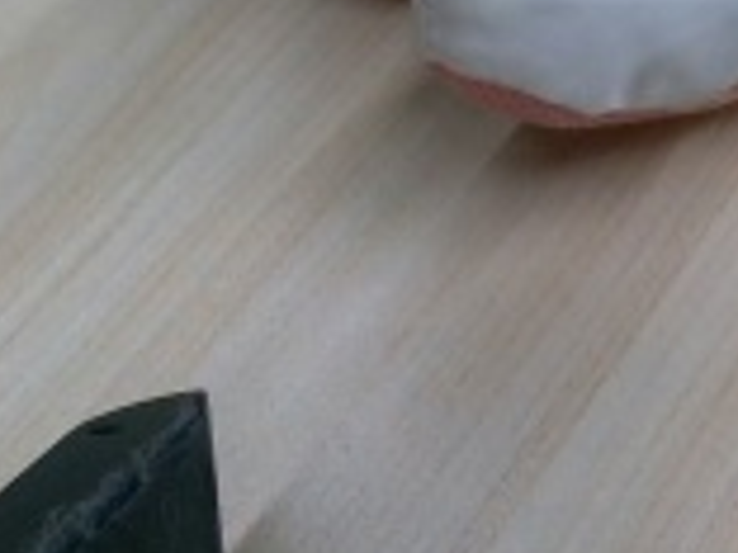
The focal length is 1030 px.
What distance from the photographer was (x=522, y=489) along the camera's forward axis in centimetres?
10.6

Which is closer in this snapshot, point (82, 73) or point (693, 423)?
point (693, 423)

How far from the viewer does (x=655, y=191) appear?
12.5 centimetres

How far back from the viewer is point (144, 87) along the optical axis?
144 millimetres

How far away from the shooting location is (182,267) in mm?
127

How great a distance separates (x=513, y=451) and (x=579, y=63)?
4.2 cm

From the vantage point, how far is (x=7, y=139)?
0.142 m

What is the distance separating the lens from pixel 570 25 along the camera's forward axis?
0.358 ft

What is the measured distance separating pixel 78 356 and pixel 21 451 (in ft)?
0.040

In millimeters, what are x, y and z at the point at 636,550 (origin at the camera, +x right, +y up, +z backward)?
(27, -28, -100)

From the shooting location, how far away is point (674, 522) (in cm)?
10.1

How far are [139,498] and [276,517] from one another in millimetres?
36

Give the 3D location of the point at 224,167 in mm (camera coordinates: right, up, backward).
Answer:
(-17, 13, -135)

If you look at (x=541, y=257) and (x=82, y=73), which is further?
(x=82, y=73)

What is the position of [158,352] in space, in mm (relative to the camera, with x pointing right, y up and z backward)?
(-23, -9, -121)

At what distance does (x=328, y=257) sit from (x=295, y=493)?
0.030m

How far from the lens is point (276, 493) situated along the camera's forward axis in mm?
109

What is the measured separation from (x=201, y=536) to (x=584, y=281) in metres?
0.056

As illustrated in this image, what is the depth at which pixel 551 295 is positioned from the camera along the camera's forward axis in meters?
0.118
